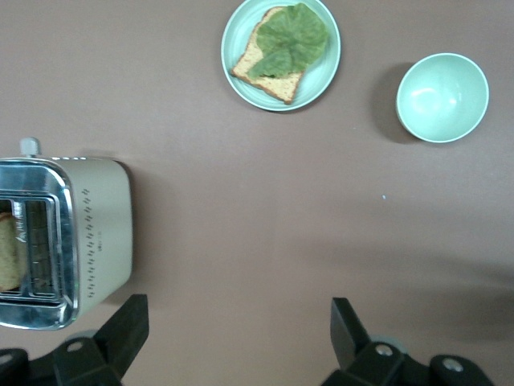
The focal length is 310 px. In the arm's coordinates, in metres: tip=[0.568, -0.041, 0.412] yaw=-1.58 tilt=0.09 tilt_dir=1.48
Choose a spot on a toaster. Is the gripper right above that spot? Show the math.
Toaster: at (67, 208)
Spot straight below the gripper: (275, 212)
Error right in the image ≈ -0.278 m
Error up in the image ≈ 0.028 m
Image right, in the arm's axes = (cos(yaw), sin(yaw)) = (cos(-1.58), sin(-1.58)) = (-0.009, -1.000)
Image up, in the arm's axes = (-sin(yaw), cos(yaw)) = (1.000, -0.009)
Move = error right × image right + error up × image up = -0.278 × (-0.009, -1.000) + 0.028 × (1.000, -0.009) = (0.031, 0.278) m
Goal = tip + move = (0.568, -0.041) + (0.031, 0.278) = (0.599, 0.237) m
Distance to move = √(0.031² + 0.278²) = 0.280 m
Lined up (within 0.02 m)? 0.280 ≥ 0.02, so no
